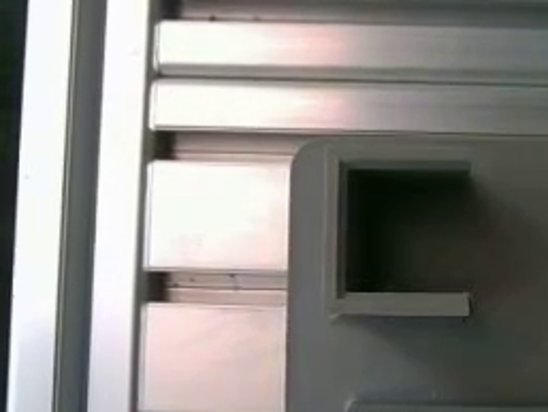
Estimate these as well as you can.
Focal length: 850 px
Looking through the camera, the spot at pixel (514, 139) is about 23 cm away.
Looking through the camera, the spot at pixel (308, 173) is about 24 cm away.
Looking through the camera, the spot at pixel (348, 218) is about 20 cm away.
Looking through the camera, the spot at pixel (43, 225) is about 25 cm away.
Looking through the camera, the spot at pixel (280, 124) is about 24 cm away.
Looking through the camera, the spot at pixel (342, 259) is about 19 cm away.
